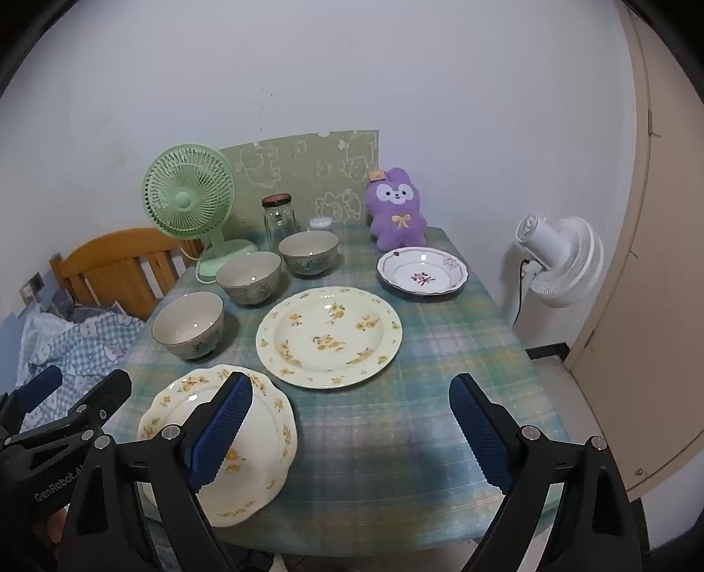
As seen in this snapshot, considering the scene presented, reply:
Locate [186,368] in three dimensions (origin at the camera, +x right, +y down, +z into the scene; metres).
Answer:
(-0.258, 0.106, 0.363)

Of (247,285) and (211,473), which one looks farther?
(247,285)

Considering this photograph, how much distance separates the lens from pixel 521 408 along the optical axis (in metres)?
0.28

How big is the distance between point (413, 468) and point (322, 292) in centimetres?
30.3

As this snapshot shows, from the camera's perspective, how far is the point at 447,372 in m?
0.34

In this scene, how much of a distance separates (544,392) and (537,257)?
1.571 ft

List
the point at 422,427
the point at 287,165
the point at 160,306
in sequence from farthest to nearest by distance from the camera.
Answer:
the point at 287,165
the point at 160,306
the point at 422,427

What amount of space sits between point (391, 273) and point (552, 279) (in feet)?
1.59

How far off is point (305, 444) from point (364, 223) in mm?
612

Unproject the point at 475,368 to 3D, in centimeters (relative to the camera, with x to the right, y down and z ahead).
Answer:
(17.2, 9.2, 33.7)

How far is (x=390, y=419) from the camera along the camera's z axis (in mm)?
292

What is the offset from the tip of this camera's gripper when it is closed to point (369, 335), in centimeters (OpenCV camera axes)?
(2.7, 1.2, 26.0)

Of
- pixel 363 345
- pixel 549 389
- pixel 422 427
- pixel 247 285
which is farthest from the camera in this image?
pixel 549 389

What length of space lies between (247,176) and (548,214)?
37.64 inches

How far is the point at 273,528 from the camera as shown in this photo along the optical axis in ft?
0.62

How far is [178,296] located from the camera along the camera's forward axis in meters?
0.53

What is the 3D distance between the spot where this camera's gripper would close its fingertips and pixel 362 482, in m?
0.18

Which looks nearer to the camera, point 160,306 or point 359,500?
point 359,500

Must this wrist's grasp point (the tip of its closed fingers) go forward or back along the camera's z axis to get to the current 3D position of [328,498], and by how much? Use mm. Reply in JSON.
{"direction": "forward", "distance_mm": 89}

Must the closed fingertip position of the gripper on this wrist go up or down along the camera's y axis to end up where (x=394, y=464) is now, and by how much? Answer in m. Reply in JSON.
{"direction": "down", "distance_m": 0.135}

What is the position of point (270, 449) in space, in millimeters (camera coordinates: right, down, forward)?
(-85, 160, 252)

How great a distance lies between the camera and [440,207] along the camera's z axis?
0.71m

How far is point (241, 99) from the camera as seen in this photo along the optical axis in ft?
1.67

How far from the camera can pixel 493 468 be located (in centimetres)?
6.7

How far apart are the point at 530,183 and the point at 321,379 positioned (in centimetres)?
82.4

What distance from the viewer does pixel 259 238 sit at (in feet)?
2.39
